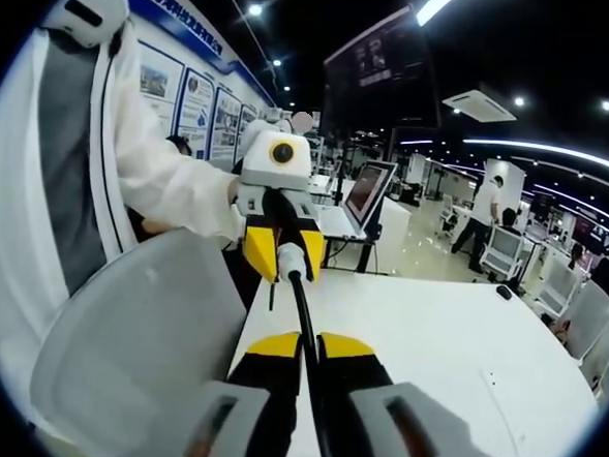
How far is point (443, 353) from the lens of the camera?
1.283 ft

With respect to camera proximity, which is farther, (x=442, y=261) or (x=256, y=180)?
(x=442, y=261)

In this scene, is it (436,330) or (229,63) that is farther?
(229,63)

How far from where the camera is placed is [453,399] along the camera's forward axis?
0.844 feet

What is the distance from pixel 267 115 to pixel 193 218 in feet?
15.342

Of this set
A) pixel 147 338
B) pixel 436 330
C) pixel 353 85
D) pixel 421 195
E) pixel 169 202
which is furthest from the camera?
pixel 421 195

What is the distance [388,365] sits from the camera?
0.368 metres

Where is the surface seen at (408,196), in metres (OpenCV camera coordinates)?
(2.675, -0.834, 5.128)

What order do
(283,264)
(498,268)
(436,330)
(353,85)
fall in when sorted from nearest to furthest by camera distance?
(283,264), (436,330), (353,85), (498,268)

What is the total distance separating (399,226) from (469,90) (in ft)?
7.064

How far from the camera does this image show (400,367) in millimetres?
361

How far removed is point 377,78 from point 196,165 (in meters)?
0.589

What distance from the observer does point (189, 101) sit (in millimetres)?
1679

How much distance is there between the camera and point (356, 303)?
577 mm

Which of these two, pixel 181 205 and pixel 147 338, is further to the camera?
pixel 181 205

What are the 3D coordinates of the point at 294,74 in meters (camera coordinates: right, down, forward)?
(-0.224, -2.926, 3.407)

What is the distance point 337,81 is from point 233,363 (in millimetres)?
1014

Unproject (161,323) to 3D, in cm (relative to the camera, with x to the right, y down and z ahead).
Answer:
(-21.7, 13.9, 25.5)

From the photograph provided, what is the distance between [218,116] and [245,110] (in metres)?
0.944

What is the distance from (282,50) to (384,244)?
3.153 meters

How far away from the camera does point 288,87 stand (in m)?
3.964

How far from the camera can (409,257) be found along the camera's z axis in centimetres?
283.6

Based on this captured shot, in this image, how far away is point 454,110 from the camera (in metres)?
2.641
